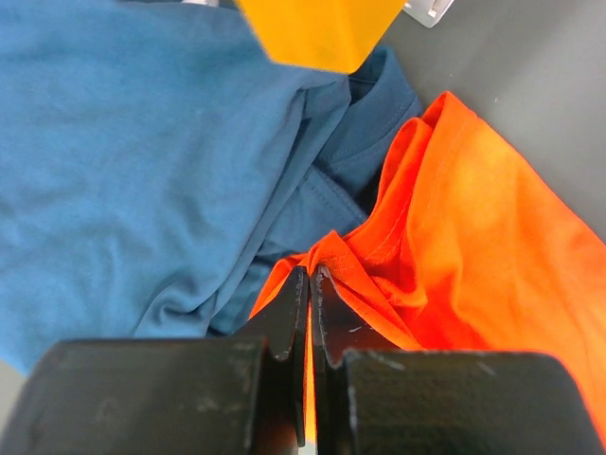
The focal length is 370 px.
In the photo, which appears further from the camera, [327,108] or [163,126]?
[163,126]

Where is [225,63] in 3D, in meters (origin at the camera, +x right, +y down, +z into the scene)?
(-0.031, -0.062, 0.139)

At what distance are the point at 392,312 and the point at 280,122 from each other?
88 millimetres

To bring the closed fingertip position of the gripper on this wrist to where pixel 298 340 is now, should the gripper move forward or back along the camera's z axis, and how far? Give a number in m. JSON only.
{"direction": "back", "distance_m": 0.072}

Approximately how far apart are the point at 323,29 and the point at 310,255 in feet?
0.330

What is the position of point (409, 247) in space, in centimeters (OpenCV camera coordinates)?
(4.2, 0.8, 15.5)

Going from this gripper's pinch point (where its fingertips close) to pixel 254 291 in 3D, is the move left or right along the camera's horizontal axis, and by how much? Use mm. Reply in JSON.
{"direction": "left", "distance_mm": 28}

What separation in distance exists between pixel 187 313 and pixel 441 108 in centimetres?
14.8

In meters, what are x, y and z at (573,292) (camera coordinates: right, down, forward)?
(0.118, 0.029, 0.162)

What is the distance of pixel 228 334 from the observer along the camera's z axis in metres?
0.197

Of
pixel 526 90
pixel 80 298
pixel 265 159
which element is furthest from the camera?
pixel 80 298

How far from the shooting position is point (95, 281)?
18.0cm

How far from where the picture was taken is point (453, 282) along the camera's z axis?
6.33 inches

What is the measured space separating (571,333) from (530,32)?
133 millimetres

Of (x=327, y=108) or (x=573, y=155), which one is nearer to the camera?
(x=327, y=108)

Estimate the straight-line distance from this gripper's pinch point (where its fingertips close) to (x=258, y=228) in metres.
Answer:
0.031

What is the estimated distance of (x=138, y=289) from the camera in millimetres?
177

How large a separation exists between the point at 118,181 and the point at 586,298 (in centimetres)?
21.9

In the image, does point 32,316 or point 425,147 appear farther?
point 32,316

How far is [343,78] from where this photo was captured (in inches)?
5.00

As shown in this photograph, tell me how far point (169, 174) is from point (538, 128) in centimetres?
16.6

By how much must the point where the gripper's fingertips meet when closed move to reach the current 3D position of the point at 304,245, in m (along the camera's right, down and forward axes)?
(-0.003, -0.011, 0.020)

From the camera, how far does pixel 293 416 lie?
6.0 cm

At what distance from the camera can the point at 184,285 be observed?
0.173m

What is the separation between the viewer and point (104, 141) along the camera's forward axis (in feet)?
0.560

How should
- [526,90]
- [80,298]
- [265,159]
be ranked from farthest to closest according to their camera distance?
[80,298], [526,90], [265,159]

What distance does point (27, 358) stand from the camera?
0.185 m
